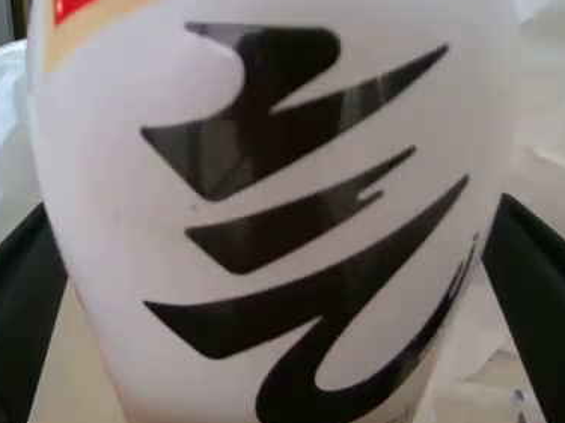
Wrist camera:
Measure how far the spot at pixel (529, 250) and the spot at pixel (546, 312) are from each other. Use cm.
1.2 centimetres.
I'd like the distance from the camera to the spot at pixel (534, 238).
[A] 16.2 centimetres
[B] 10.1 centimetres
B
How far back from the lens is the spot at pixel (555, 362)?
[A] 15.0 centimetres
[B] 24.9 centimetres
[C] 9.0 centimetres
C
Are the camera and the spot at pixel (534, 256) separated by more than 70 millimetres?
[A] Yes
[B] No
A
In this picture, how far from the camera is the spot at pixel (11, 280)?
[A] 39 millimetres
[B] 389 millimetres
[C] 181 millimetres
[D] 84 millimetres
D
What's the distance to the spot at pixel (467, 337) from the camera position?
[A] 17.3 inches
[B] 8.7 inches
B
